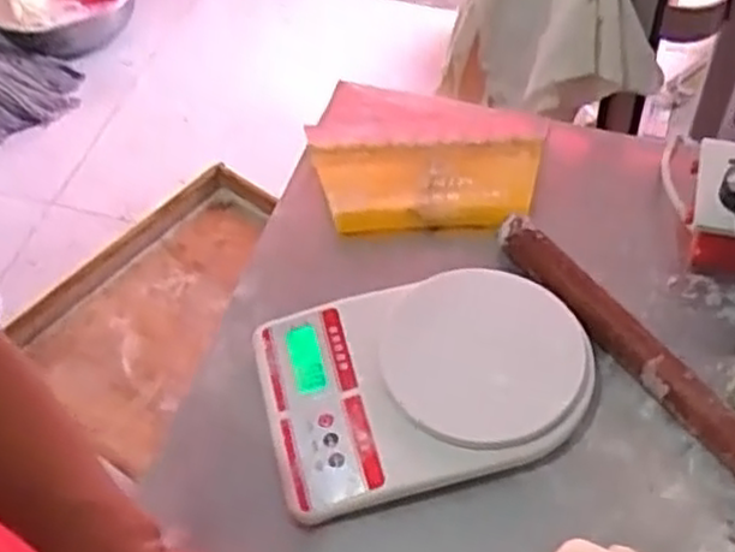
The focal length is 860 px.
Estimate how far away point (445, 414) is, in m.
0.555
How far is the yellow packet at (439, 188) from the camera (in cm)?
68.0
